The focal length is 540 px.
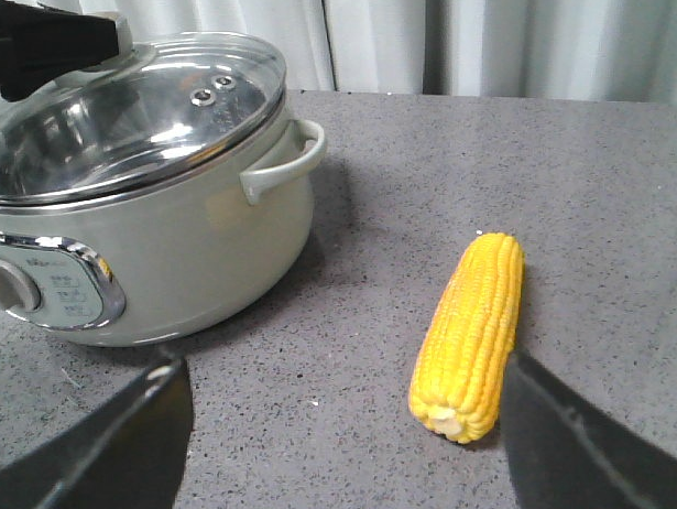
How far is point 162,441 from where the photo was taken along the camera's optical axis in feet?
0.30

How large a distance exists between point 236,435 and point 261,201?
14.6cm

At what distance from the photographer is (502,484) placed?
0.956 ft

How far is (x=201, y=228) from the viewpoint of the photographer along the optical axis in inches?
13.09

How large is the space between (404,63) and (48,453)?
2.133 feet

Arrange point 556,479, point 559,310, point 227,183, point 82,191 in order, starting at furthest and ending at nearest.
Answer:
point 559,310, point 227,183, point 82,191, point 556,479

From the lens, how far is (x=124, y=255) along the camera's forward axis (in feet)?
1.05

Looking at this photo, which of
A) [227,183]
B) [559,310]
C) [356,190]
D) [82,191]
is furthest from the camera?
[356,190]

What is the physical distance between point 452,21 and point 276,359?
0.46m

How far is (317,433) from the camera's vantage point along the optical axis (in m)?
0.33

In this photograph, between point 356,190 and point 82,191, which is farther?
point 356,190

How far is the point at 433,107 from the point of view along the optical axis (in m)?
0.62

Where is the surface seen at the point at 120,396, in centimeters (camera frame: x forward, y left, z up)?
(8.7, 3.4, -2.2)

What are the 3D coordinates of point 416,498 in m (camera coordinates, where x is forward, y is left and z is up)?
(0.292, -0.042, -0.130)

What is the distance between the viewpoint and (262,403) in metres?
0.35

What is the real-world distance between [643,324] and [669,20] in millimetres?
381

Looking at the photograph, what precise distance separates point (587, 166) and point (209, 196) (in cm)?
35.4

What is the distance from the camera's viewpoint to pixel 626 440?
7.5cm

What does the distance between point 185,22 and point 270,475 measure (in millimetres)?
613

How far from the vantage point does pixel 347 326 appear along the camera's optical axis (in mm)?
388

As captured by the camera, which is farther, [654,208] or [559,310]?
[654,208]

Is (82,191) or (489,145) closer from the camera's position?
(82,191)

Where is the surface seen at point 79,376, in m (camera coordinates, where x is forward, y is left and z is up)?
(0.385, 0.181, -0.085)
